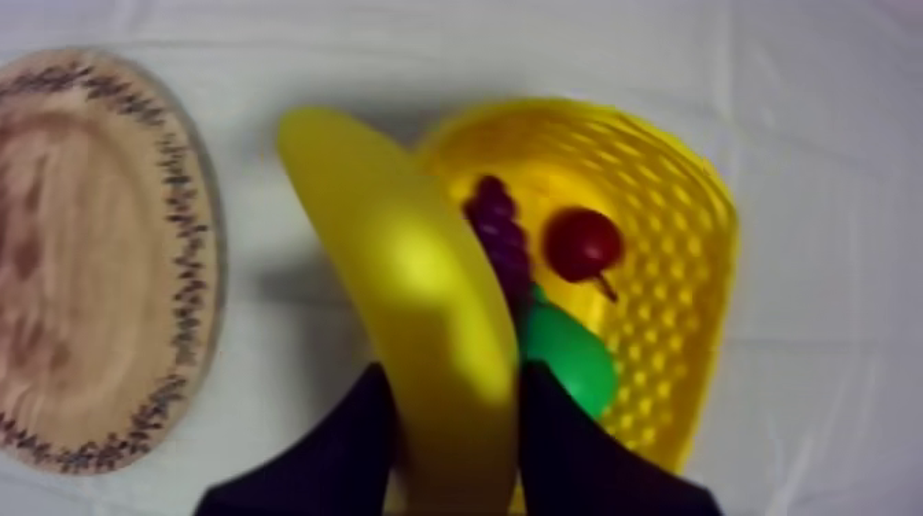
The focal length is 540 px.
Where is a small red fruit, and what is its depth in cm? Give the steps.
Location: (583, 243)
Endpoints: (547, 230), (618, 262)
Apparent size = √((618 − 547)² + (262 − 230)²) = 78 px
Physical size ≈ 4.8 cm
Distance from the camera = focal length × physical size ÷ apparent size = 540 × 4.8 ÷ 78 = 33.2 cm
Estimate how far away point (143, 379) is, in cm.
29.3
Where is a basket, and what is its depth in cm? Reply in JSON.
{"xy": [672, 206], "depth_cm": 30.0}
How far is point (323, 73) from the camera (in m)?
0.31
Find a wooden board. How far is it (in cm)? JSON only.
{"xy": [95, 247], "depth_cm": 28.7}
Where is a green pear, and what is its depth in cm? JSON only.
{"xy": [566, 356], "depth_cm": 29.6}
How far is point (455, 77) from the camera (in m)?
0.33
